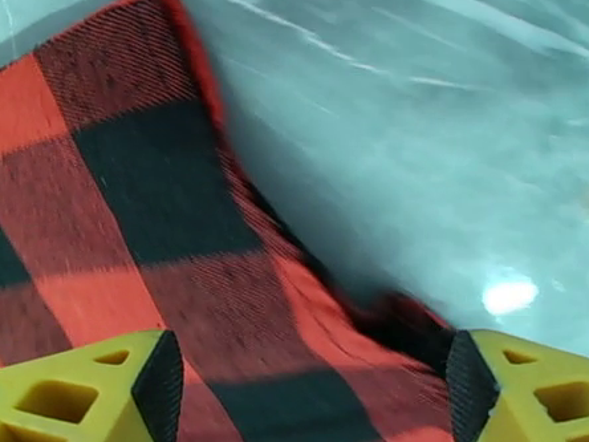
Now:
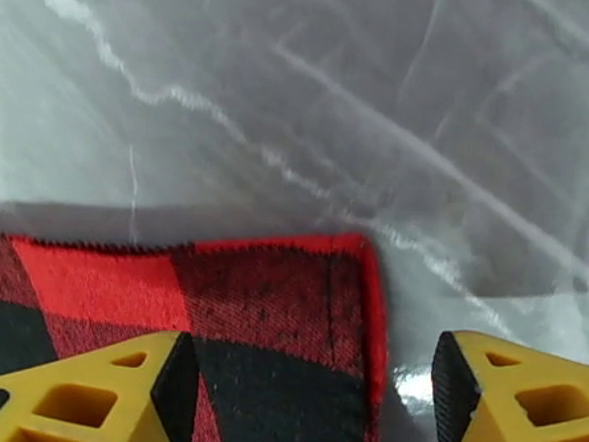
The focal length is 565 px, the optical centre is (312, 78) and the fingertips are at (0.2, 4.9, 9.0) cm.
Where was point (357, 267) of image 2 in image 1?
[160, 5]
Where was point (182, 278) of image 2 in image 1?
[47, 73]
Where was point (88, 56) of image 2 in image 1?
out of view
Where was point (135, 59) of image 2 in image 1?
out of view
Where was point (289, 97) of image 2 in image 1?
out of view
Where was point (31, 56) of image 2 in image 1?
out of view
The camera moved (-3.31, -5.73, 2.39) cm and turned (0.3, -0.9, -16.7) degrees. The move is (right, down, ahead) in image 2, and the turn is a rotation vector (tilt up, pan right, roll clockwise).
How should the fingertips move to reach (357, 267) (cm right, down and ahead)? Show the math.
Match in image 1: (160, 5)
Lens distortion: small
Corrected for the turn = (160, 5) rotated by (-0.3, 0.9, 16.7) degrees = (196, -31)
Shift in y = -31 - 267 = -298 px
Pixels from centre = -31 - 78 = -109 px
Depth = (focal length * move down - pixels from centre * move ahead) / shift = (565 * (-5.73) - (-109) * 2.39) / (-298) = (-3237.45 - (-260.51)) / (-298) = -2976.94 / (-298) = 10.0 cm
Right of the camera ≈ 0.8 cm
Down from the camera ≈ 3.5 cm
Offset = (right, down, depth) - fingertips = (0.8, 3.5, 10.0) - (0.2, 4.9, 9.0) = (0.6, -1.4, 1.0) cm
Between the fingers? no
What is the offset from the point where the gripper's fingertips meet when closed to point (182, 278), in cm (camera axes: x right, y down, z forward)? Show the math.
Match in image 1: (47, 73)
Lens distortion: too large to triangulate
Depth by eye ≈ 10.5 cm
Right of the camera ≈ -2.6 cm
Down from the camera ≈ 4.0 cm
Offset = (right, down, depth) - fingertips = (-2.6, 4.0, 10.5) - (0.2, 4.9, 9.0) = (-2.8, -0.9, 1.5) cm
Between the fingers? no
